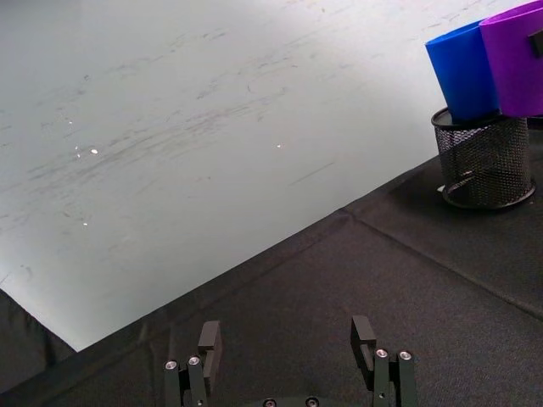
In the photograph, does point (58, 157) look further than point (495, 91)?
Yes

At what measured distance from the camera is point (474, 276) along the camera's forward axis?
0.29 m

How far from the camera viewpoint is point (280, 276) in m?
0.39

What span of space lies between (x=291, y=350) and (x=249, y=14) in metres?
0.56

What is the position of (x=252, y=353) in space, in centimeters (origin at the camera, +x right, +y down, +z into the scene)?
(-1.9, 14.1, 30.3)

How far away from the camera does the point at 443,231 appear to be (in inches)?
13.82

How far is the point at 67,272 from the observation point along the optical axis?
0.64 metres

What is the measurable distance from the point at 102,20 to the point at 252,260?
46.1cm

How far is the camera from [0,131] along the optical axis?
0.54m

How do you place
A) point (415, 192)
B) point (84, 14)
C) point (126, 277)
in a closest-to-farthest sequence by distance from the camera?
point (415, 192)
point (84, 14)
point (126, 277)

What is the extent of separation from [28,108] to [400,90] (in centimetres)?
72.2

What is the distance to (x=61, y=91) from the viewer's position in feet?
1.81

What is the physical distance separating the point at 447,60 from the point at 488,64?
3.4cm

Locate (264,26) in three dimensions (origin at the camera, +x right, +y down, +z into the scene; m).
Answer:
(-0.016, -0.319, 0.617)

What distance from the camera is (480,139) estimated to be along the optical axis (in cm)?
32.0

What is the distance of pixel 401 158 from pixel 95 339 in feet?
2.62

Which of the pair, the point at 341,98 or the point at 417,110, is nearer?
the point at 341,98

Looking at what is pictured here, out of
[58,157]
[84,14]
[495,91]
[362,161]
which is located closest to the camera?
[495,91]

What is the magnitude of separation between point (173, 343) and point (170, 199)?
1.172ft

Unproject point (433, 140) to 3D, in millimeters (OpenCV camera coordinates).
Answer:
(395, -143, 818)

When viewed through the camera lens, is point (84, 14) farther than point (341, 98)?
No

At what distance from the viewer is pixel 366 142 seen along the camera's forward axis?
0.76m

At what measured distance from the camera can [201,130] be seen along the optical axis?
2.098 ft
